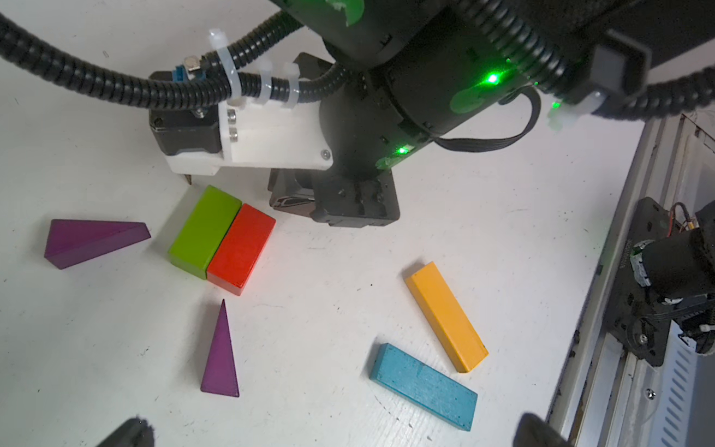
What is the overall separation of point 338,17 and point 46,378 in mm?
278

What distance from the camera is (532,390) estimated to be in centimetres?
35.2

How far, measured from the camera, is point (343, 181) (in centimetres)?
22.0

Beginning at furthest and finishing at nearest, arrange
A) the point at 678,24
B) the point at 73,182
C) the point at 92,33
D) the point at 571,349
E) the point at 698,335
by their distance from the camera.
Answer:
the point at 698,335 → the point at 571,349 → the point at 92,33 → the point at 73,182 → the point at 678,24

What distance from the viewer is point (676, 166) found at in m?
0.553

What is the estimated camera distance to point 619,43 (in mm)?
122

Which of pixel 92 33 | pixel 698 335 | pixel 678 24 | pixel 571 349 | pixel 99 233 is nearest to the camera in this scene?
pixel 678 24

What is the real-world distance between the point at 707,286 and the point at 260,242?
43.6cm

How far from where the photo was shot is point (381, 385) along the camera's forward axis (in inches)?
11.88

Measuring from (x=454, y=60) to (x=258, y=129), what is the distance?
10.0 centimetres

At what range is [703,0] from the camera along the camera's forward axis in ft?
0.367

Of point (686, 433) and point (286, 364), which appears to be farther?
point (686, 433)

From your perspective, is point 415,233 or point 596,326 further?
point 596,326

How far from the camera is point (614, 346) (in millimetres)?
403

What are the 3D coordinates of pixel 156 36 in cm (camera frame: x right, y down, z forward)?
(-19.9, -17.2, 35.0)

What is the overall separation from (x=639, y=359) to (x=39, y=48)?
1.727 feet

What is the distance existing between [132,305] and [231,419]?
0.353 feet

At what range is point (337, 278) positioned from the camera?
1.063ft

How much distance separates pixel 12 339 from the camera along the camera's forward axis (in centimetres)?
23.1

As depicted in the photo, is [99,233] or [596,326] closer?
[99,233]

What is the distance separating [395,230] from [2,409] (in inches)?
12.47

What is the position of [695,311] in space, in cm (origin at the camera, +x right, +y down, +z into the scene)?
(36.3, 9.0, 42.1)

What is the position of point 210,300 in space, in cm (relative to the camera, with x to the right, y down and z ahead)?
(-11.7, 5.7, 28.2)
